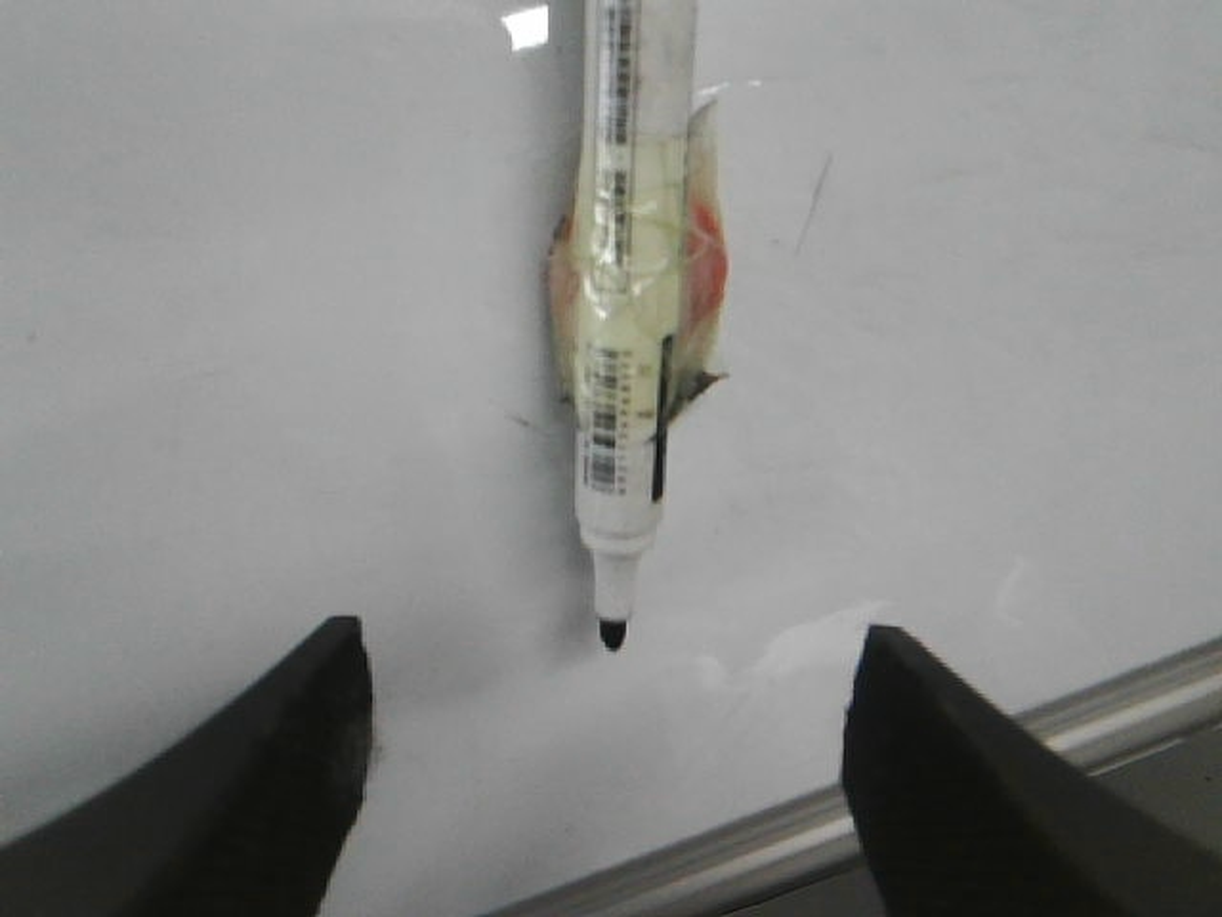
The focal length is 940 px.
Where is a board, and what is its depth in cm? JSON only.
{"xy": [287, 287], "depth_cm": 15.0}
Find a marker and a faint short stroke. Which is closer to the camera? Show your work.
Marker: at (629, 342), depth: about 13.8 cm
Faint short stroke: at (814, 199), depth: about 16.2 cm
Compare the depths: 13.8 < 16.2
Answer: marker
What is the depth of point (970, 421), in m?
0.184
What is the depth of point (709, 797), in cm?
20.4
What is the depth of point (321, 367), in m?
0.155
